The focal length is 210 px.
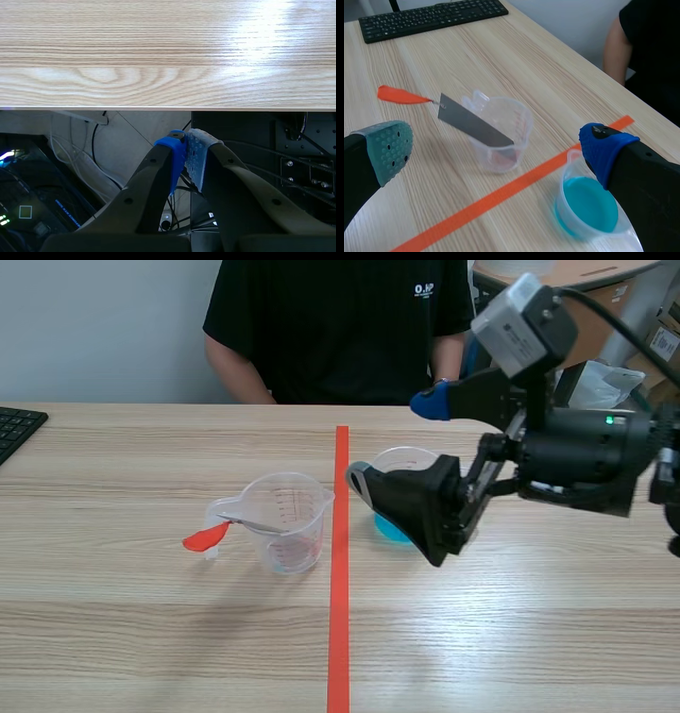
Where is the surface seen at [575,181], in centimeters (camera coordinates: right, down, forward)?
(8.4, 7.9, 28.8)

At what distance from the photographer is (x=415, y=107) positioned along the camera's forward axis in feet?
1.31

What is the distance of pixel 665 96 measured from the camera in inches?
21.48

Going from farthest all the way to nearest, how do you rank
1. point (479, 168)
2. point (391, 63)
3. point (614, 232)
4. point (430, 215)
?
point (391, 63), point (479, 168), point (430, 215), point (614, 232)

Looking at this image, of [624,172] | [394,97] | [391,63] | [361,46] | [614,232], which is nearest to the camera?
[624,172]

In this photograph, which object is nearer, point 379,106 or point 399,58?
point 379,106

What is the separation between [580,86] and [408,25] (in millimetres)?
488

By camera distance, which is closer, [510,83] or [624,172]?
[624,172]

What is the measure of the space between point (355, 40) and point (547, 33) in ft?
1.71

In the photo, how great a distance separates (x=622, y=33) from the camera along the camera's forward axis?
605 millimetres

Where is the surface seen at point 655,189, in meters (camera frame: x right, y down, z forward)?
(0.047, 0.021, 0.067)

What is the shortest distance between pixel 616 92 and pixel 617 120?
0.287 feet

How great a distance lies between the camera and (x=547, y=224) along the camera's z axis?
0.28 meters

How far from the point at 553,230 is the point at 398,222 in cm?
20.8

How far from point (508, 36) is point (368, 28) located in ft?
1.22

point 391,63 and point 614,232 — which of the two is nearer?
point 614,232

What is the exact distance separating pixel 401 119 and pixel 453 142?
0.380 ft

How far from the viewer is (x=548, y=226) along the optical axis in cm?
27.8

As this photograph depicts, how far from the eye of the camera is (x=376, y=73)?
456 mm

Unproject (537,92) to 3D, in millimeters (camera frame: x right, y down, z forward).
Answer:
(47, -70, 442)

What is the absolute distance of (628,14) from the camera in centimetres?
57.0

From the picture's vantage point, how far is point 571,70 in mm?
492

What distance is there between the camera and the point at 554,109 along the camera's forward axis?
0.41m
